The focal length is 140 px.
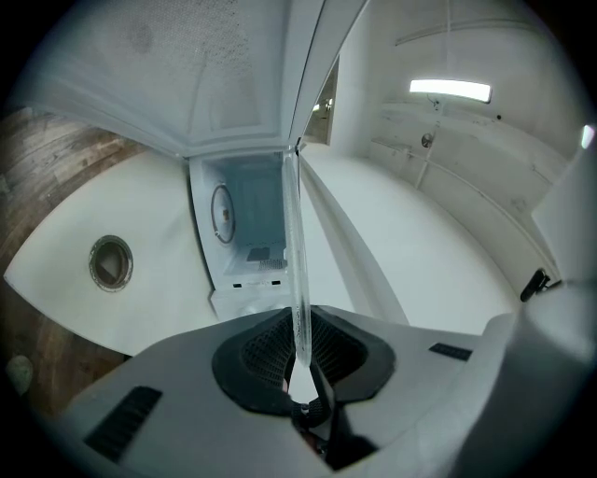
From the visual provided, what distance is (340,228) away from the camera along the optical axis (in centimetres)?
106.9

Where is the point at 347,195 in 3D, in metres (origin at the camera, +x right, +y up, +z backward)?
(0.426, 0.374, -1.201)

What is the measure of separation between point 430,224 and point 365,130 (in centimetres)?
242.5

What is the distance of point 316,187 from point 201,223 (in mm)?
1493

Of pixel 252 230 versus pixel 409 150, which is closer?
pixel 252 230

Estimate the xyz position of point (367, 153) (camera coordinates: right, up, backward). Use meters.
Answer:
(1.454, 1.818, -2.628)

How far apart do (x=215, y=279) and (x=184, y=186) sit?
23.8cm

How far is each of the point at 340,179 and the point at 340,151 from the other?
160.1cm

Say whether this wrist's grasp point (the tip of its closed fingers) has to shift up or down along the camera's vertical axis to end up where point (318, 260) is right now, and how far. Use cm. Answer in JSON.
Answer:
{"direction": "down", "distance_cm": 8.5}

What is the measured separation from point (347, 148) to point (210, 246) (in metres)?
3.127

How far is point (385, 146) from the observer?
6.810 feet

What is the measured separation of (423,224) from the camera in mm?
978

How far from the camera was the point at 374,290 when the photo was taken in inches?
26.88

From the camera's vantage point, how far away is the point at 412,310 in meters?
0.478

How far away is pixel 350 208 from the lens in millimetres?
1031

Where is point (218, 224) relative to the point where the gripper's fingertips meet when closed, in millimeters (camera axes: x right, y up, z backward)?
(-231, 88, -245)

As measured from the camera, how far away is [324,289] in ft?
2.290

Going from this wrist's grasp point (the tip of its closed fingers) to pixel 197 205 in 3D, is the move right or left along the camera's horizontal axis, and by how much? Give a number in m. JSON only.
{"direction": "left", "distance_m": 0.242}

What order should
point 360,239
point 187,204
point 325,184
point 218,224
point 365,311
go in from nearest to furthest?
point 187,204, point 218,224, point 365,311, point 360,239, point 325,184

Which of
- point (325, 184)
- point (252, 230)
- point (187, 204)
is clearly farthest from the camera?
point (325, 184)

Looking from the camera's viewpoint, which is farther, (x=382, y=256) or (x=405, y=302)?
(x=382, y=256)

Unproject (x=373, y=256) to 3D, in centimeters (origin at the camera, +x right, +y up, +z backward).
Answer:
(39.2, -10.2, -69.7)

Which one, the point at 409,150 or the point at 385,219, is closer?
the point at 385,219

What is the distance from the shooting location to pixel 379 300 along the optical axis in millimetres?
642

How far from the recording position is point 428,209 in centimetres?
119.9

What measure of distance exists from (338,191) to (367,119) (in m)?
2.316

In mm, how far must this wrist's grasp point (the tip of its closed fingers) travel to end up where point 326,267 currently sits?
722
